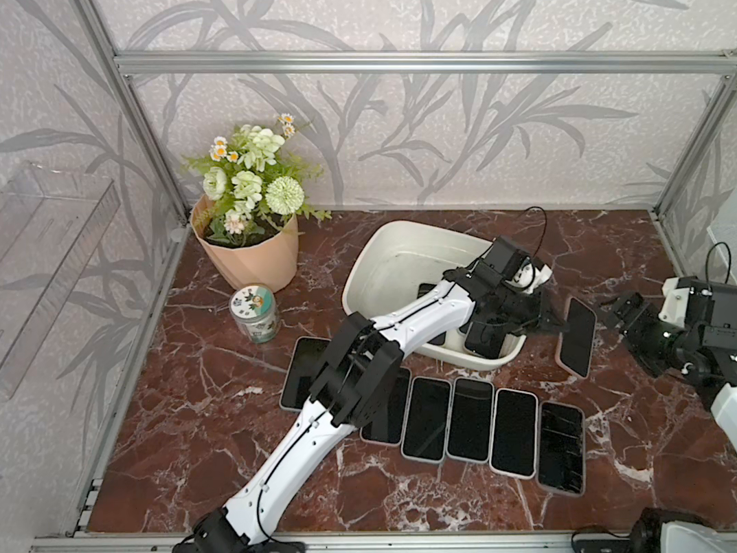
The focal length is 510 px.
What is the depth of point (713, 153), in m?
1.10
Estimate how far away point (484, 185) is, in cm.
123.1
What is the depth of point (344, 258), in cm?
114.1
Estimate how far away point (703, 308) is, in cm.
63.7
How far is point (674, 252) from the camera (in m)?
1.20
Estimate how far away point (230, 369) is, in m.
0.96
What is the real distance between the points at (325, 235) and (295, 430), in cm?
58.4
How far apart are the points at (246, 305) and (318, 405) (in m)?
0.36
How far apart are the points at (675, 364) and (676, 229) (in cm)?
67.6
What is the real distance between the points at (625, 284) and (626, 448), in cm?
35.9
